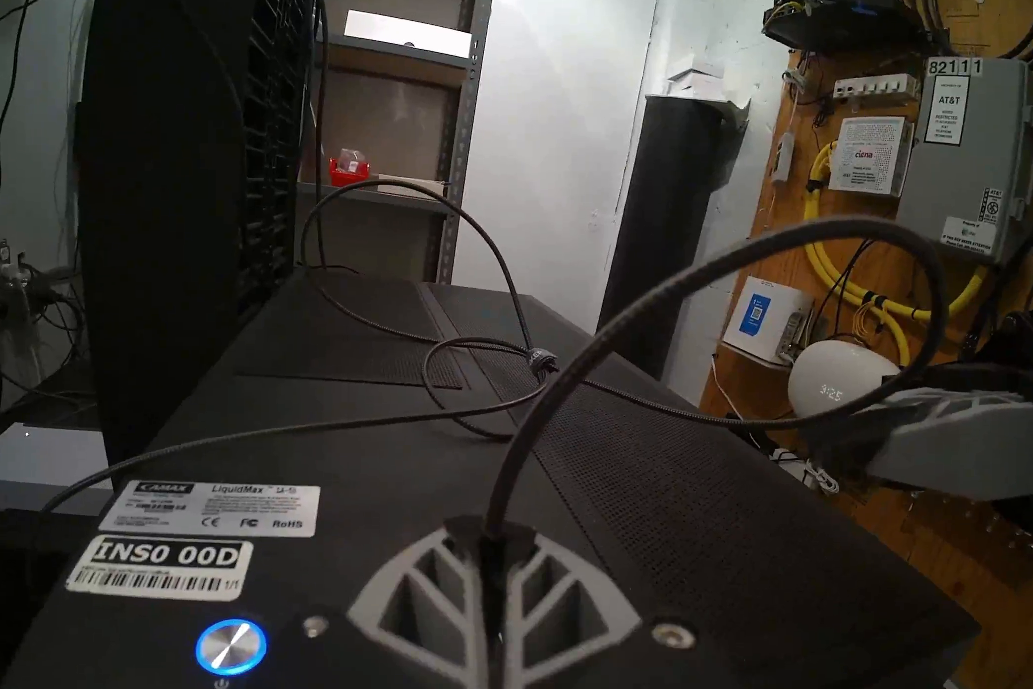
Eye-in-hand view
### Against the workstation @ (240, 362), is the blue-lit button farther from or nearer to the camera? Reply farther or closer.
closer

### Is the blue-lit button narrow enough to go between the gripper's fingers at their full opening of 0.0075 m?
no

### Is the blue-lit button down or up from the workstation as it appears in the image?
down

